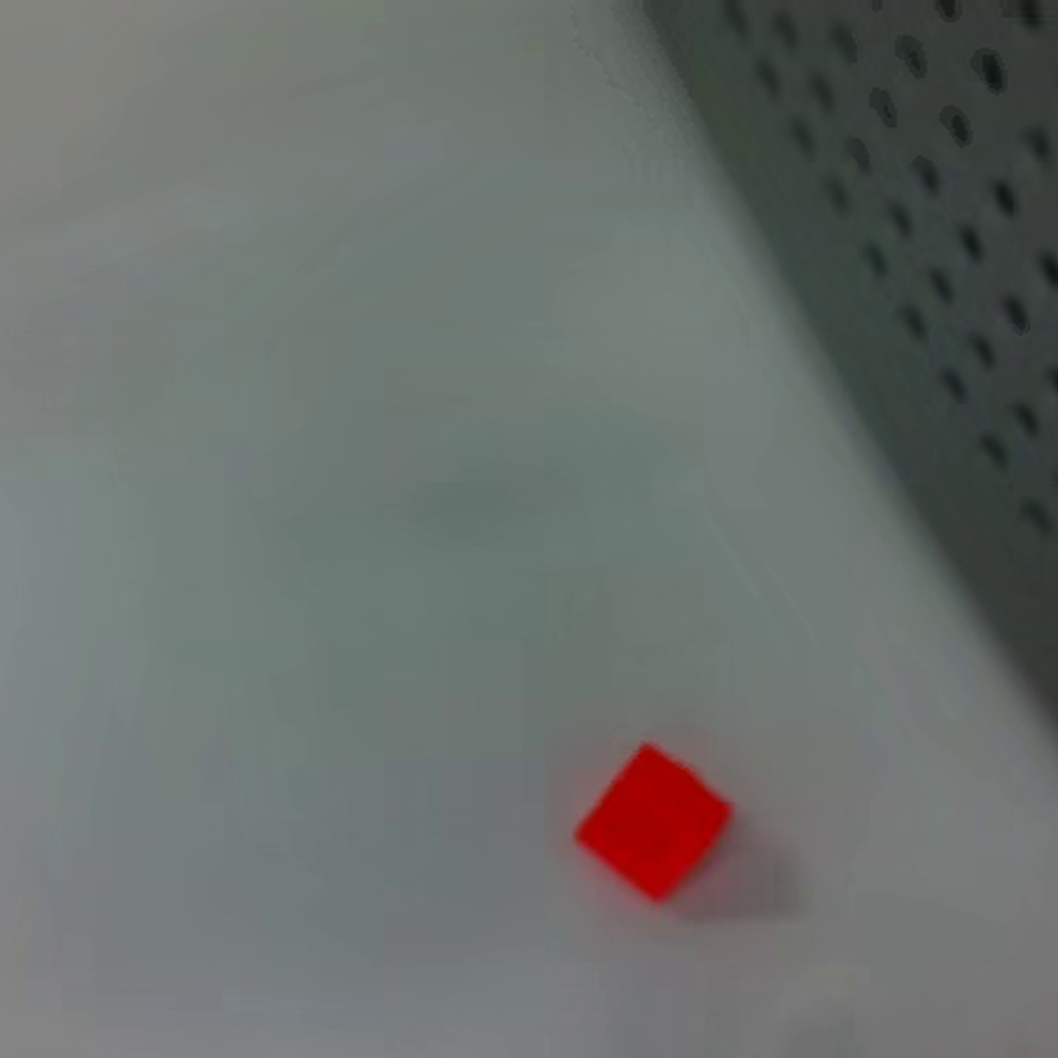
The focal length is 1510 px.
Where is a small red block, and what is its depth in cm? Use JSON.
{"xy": [660, 821], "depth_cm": 22.4}
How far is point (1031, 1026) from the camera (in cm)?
22.2
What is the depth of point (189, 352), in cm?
25.3
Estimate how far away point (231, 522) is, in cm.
24.5
